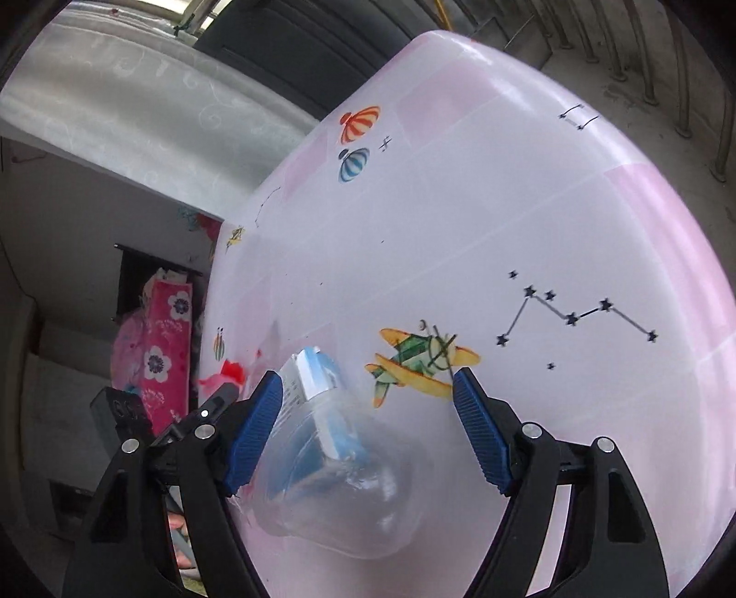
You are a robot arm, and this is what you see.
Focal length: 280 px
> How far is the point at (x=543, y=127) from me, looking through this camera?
0.115 m
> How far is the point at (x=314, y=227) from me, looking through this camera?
0.249 m
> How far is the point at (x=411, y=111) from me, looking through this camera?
0.203 m
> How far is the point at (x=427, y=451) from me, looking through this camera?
0.119 m
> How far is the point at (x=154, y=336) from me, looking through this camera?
1.593 m
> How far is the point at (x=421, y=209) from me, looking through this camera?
0.164 m
